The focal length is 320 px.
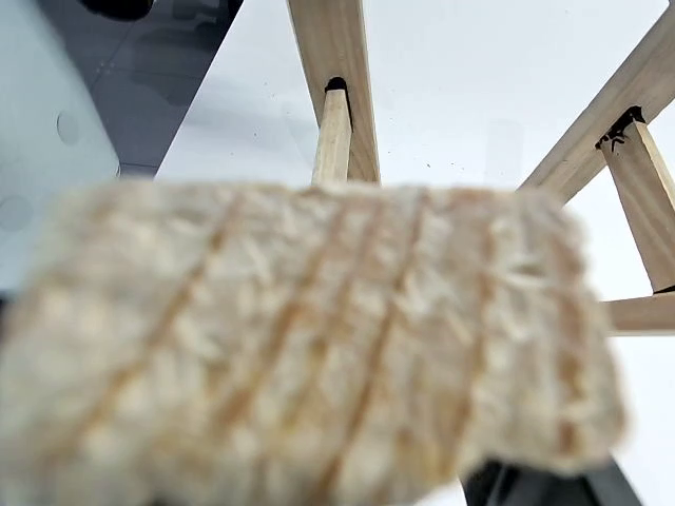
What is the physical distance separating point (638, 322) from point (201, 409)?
14.3 cm

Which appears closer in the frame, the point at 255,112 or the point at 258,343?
the point at 258,343

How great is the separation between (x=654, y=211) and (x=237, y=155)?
0.339 meters

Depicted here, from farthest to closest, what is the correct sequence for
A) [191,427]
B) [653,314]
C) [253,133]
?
1. [253,133]
2. [653,314]
3. [191,427]

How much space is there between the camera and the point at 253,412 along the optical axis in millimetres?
50

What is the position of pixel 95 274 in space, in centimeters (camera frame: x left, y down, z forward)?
(4.5, 0.1, 5.7)

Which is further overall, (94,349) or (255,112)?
(255,112)

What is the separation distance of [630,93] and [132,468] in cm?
19.3

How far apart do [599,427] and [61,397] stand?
91mm

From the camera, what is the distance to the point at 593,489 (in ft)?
0.157

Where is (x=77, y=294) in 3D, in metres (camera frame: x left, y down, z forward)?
(0.048, 0.005, 0.057)

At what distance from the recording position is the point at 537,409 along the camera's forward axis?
53mm

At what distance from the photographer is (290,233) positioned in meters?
0.055

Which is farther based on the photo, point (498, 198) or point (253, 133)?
point (253, 133)

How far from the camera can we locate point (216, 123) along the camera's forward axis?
363mm

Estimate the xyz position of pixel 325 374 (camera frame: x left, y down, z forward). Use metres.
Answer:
(0.003, 0.017, 0.053)

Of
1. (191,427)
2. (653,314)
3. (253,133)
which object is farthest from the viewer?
(253,133)

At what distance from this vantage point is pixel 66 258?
0.202ft

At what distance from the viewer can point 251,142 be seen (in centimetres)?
35.3

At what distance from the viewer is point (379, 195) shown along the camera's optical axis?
0.205 feet

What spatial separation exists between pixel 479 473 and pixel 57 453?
77 millimetres

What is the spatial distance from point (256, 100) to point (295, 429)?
41.0 centimetres

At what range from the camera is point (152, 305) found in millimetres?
53
